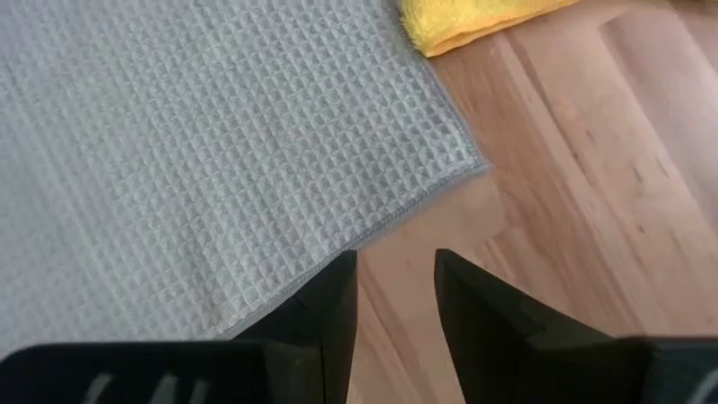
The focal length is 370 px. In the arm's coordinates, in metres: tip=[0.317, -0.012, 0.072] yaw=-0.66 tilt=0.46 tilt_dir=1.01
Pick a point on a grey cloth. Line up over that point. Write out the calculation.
Grey cloth: at (232, 130)
Going straight down, the gripper lands at: (392, 254)
Gap right in the picture: about -0.084 m
Gap up in the picture: about 0.065 m
Picture right, in the arm's axes = (cos(yaw), sin(yaw)) = (cos(-0.66), sin(-0.66)) = (0.790, -0.613)
Picture up, in the arm's axes = (-sin(yaw), cos(yaw)) = (0.613, 0.790)
Move = gap right * picture right + gap up * picture up = -0.084 * (0.790, -0.613) + 0.065 * (0.613, 0.790) = (-0.027, 0.103) m
Target = tip + move = (0.317, -0.012) + (-0.027, 0.103) = (0.290, 0.091) m
Distance to move = sqrt((-0.027)^2 + 0.103^2) = 0.106 m
Lined up already (within 0.02 m)? 0.106 >= 0.02, so no
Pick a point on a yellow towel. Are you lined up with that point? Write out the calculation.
Yellow towel: at (444, 23)
Going straight down, the gripper lands at: (392, 254)
Gap right in the picture: about 0.027 m
Gap up in the picture: about 0.114 m
Picture right, in the arm's axes = (cos(yaw), sin(yaw)) = (cos(-0.66), sin(-0.66)) = (0.790, -0.613)
Picture up, in the arm's axes = (-sin(yaw), cos(yaw)) = (0.613, 0.790)
Move = gap right * picture right + gap up * picture up = 0.027 * (0.790, -0.613) + 0.114 * (0.613, 0.790) = (0.091, 0.074) m
Target = tip + move = (0.317, -0.012) + (0.091, 0.074) = (0.408, 0.062) m
Distance to move = sqrt(0.091^2 + 0.074^2) = 0.117 m
Lined up (within 0.02 m)? 0.117 >= 0.02, so no
